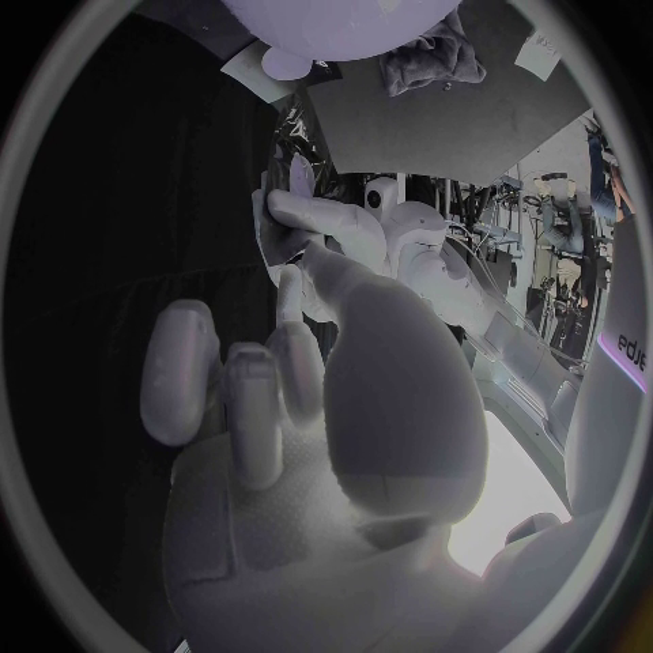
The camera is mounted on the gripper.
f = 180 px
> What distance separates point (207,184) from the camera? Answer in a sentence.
The depth of point (207,184) is 18.4 inches.
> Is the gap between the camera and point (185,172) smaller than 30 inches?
Yes.
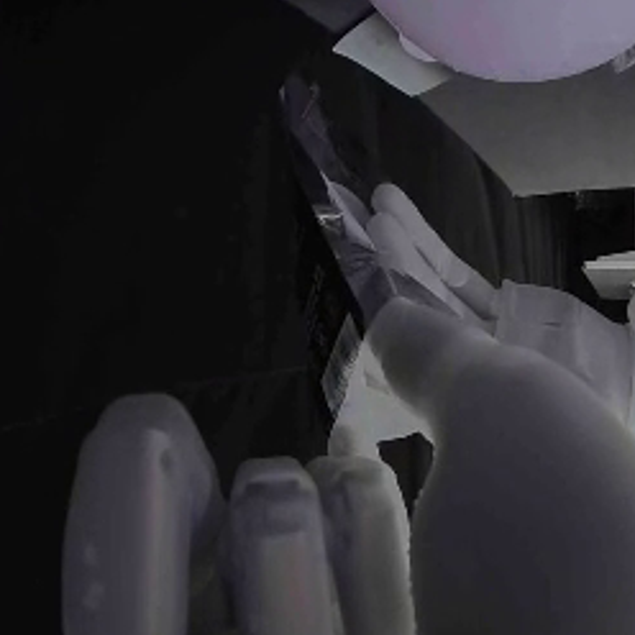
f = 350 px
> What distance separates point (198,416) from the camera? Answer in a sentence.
The depth of point (198,416) is 21.9 inches.
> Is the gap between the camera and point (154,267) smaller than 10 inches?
No.
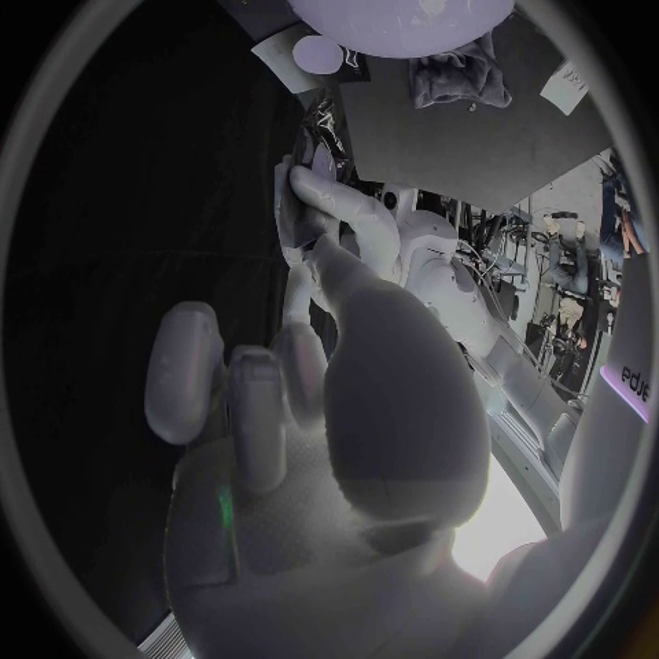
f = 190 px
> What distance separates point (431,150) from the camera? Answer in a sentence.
The depth of point (431,150) is 13.6 inches.
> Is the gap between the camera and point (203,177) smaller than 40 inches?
Yes.
